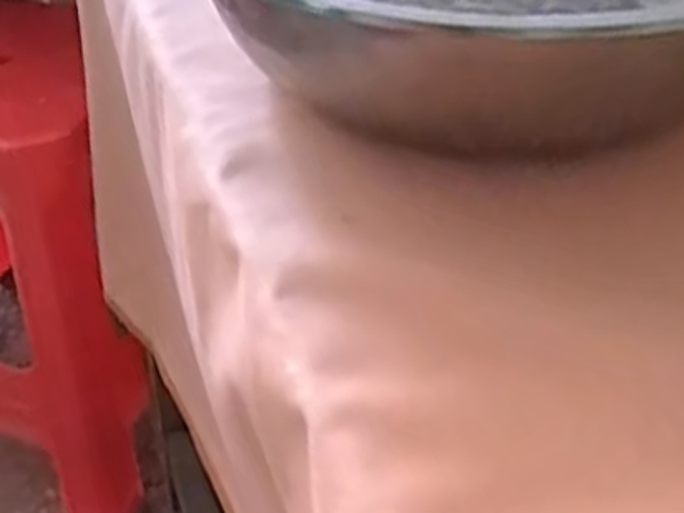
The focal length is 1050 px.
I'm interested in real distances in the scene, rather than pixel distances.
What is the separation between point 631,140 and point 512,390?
16.0 centimetres

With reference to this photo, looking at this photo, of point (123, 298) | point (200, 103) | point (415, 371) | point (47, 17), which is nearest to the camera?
point (415, 371)

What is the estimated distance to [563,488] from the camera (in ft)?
1.16

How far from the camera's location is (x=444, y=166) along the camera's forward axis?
48.6 cm

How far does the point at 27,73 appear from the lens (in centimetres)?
101.2

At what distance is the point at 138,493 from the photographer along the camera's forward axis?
1.23 metres

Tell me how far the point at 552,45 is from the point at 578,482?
6.53 inches

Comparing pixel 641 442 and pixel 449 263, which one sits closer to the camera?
pixel 641 442

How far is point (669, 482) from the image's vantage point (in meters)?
0.36

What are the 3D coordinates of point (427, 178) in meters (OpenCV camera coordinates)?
(0.038, -0.036, 0.481)

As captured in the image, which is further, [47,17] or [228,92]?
[47,17]

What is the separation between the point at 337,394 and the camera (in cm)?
38.4

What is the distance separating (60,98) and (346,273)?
59.7 centimetres

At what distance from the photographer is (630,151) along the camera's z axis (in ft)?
1.61

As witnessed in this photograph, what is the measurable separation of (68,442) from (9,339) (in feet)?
0.75

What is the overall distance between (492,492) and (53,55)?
78.8 cm

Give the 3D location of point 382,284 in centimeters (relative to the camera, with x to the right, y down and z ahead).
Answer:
(1.5, 1.1, 42.9)

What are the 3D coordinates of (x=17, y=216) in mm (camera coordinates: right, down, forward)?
(-328, -39, 1032)

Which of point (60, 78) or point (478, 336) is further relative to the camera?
point (60, 78)

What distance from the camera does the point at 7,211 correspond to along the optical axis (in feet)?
3.36

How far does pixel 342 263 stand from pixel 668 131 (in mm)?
170

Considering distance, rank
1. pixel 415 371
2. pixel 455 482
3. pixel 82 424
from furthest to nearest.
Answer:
1. pixel 82 424
2. pixel 415 371
3. pixel 455 482

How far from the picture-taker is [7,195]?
3.284 feet
